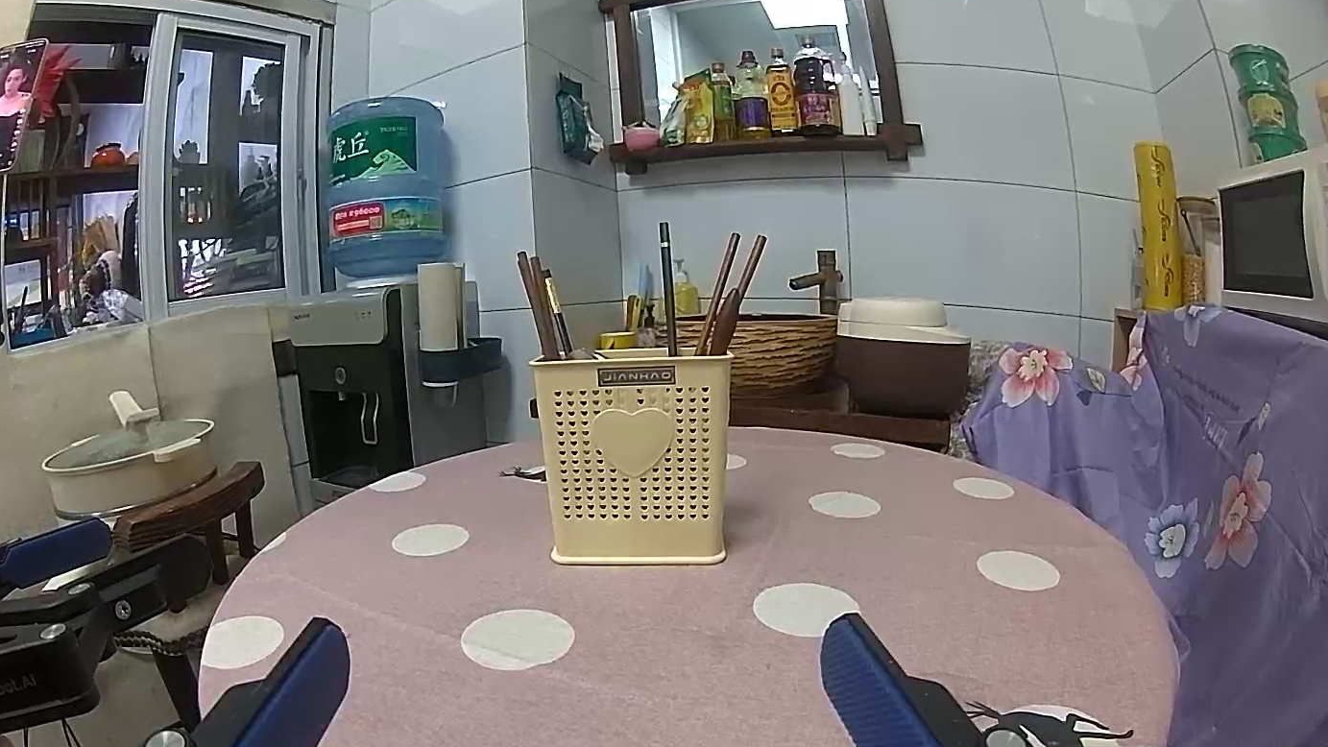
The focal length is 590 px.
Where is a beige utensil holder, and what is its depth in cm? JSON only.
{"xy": [633, 424], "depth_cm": 41.0}
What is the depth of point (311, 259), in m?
1.255
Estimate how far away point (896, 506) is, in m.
0.504
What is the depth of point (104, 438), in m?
0.685
